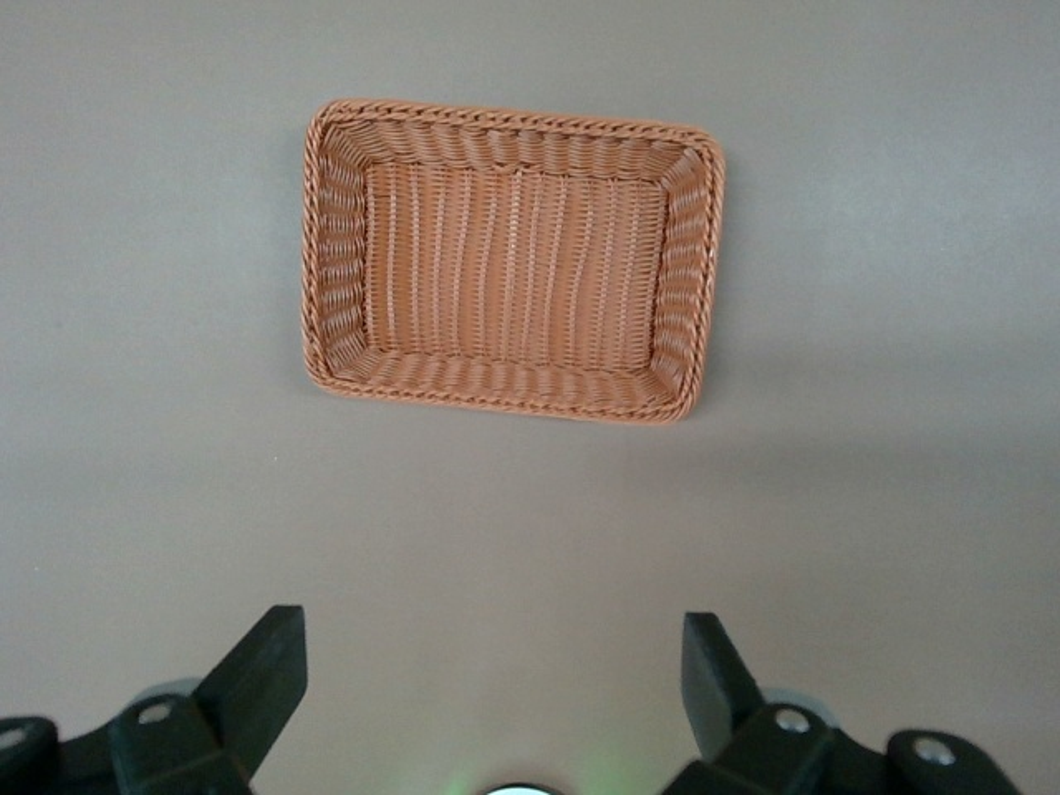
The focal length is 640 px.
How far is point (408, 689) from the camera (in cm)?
67.6
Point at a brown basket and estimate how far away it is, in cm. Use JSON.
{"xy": [509, 260], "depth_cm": 59.1}
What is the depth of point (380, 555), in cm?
65.2
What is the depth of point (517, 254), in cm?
59.0
